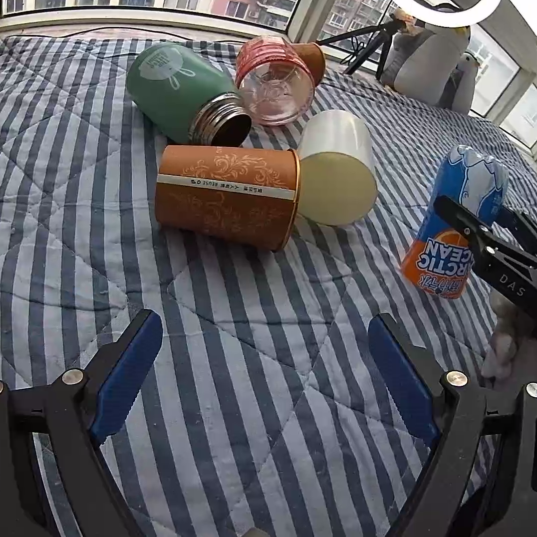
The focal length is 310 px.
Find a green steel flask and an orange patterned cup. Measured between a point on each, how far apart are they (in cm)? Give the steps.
Green steel flask: pixel (190, 99), depth ≈ 22.0 cm
Orange patterned cup: pixel (229, 193), depth ≈ 17.4 cm
Gap across the image ≈ 8.9 cm
Depth gap = 22.0 - 17.4 = 4.6 cm
Straight-line distance = √(gap across the image² + depth gap²) = √(8.9² + 4.6²) = 10.0 cm
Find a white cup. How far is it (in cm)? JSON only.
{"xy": [337, 173], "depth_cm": 22.4}
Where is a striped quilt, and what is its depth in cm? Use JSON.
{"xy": [21, 245], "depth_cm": 15.6}
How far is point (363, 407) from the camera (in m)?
0.171
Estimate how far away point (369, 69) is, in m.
0.649
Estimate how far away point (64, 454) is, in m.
0.042
